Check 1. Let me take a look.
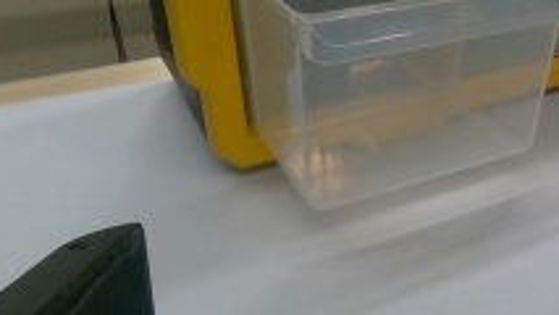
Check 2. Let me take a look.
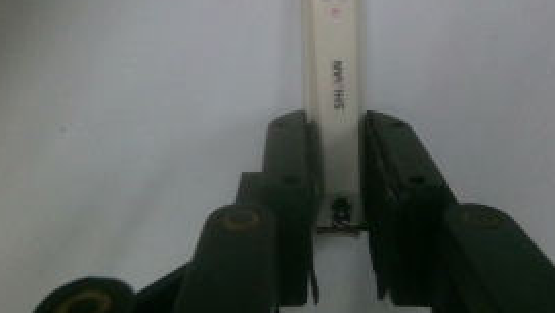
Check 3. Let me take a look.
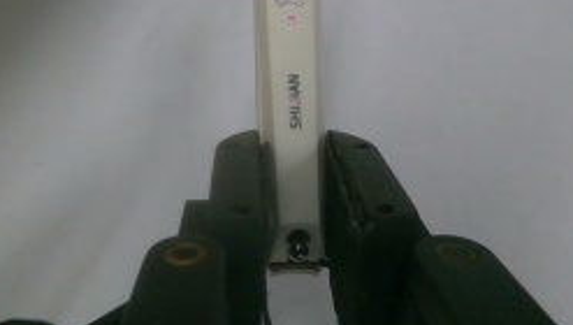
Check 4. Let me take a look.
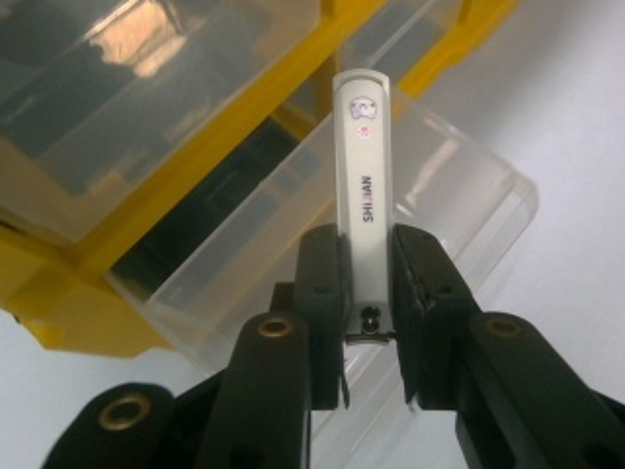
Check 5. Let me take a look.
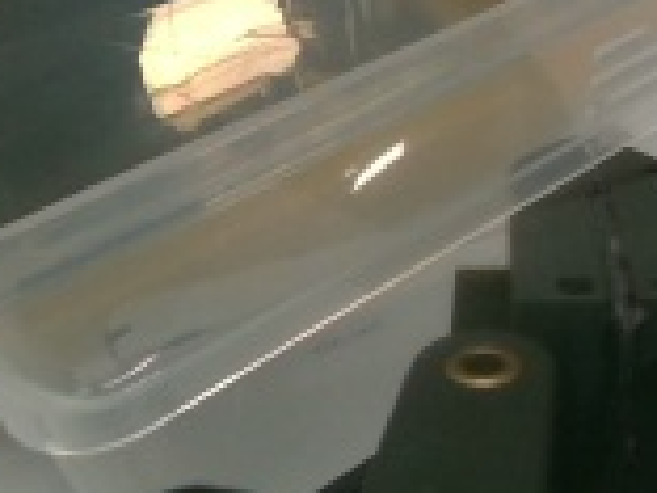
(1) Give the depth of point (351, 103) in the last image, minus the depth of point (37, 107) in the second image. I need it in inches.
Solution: -1.6
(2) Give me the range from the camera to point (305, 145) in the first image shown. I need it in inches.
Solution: 8.5
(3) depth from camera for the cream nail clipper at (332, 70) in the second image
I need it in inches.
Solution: 3.7
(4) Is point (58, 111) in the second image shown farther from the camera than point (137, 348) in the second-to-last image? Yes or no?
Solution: No
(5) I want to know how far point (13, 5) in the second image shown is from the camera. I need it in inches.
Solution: 4.4
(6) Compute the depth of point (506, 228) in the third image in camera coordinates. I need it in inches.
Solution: 6.0
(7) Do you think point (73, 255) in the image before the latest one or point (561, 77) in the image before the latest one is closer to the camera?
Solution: point (73, 255) in the image before the latest one
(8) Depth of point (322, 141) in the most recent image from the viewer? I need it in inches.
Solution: 2.7
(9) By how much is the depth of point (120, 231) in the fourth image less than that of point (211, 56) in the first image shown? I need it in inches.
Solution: 5.2
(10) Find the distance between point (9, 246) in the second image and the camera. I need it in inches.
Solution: 4.3
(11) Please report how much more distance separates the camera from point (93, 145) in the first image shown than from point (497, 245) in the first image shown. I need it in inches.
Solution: 4.0
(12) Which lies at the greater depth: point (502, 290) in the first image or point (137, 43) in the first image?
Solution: point (137, 43) in the first image
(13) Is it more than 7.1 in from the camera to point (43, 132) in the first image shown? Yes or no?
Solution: Yes
